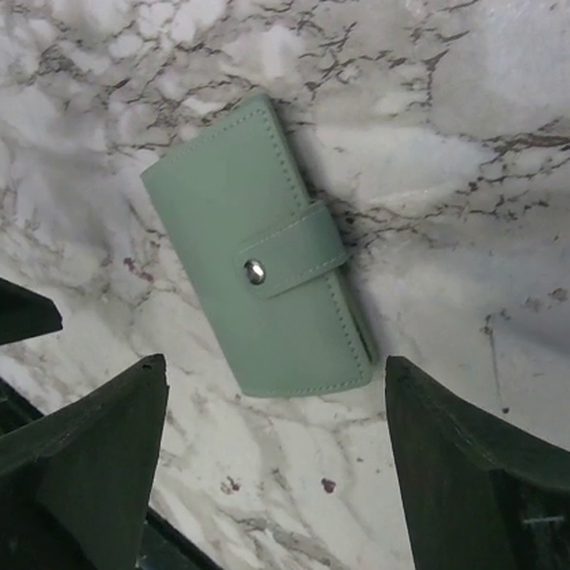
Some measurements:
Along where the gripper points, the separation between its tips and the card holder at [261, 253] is 5.2 cm.
